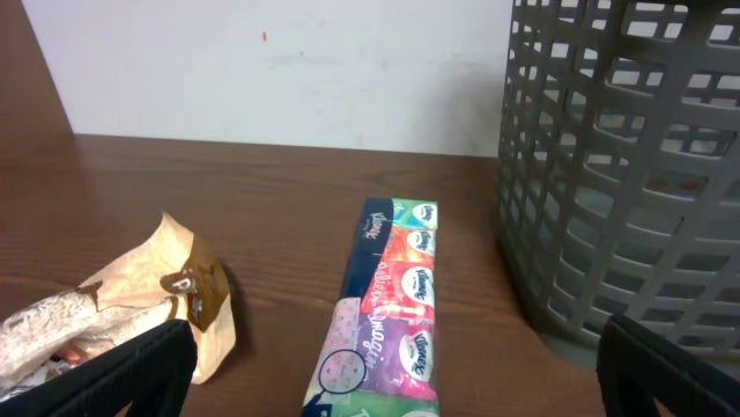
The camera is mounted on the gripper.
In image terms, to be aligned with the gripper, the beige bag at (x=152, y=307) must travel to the right.
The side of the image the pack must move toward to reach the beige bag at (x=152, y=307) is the left.
